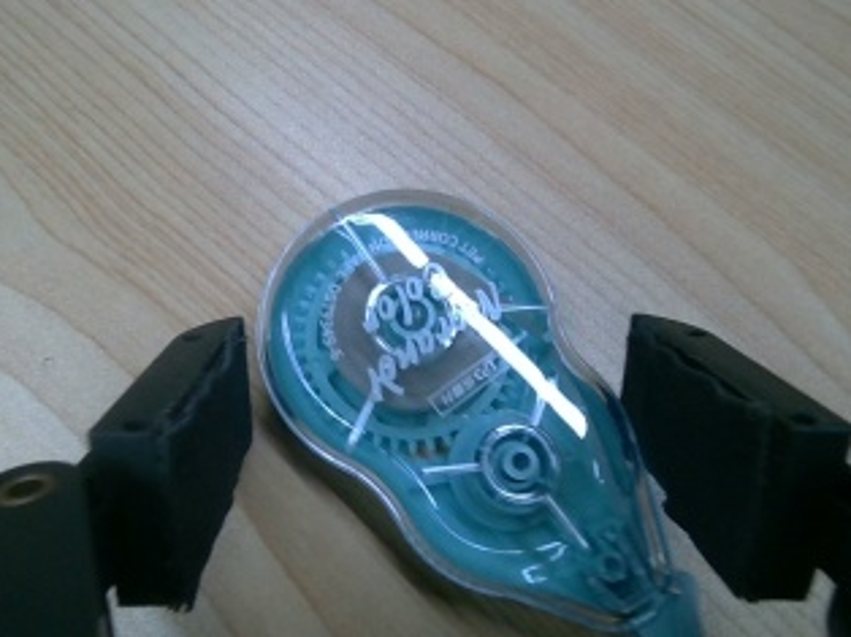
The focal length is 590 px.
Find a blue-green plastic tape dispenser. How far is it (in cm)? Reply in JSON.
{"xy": [434, 386], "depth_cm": 9.6}
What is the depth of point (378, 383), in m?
0.10
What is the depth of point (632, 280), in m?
0.12
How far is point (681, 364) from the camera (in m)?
0.08
